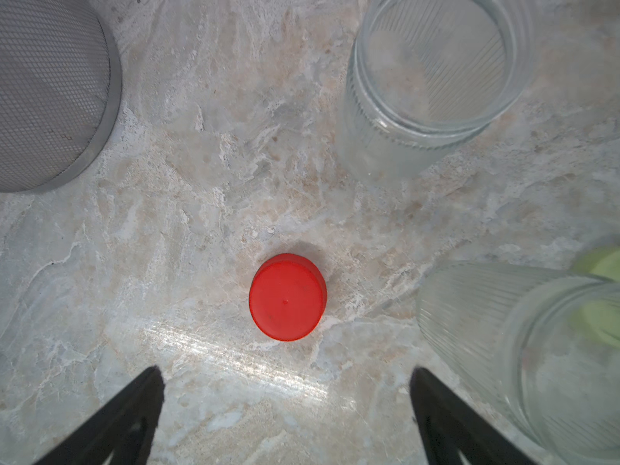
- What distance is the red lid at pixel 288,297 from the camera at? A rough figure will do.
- It's roughly 222 mm from the lens.
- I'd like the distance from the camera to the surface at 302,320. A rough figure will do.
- That's 222 mm.
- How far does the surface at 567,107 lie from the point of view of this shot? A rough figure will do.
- Estimated at 253 mm.
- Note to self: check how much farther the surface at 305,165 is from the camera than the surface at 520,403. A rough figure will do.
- 130 mm behind.
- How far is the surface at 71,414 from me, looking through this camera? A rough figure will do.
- It's roughly 249 mm from the lens.
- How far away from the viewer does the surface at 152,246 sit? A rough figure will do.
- The surface at 152,246 sits about 254 mm away.
